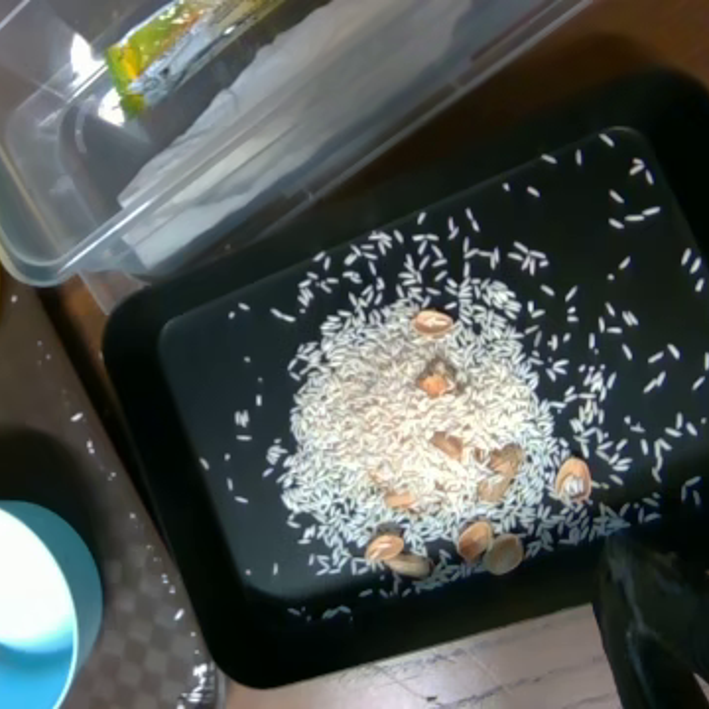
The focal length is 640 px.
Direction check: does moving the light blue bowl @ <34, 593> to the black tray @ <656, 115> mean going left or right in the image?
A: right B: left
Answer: A
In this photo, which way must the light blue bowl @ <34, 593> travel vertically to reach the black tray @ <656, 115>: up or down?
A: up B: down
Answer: A
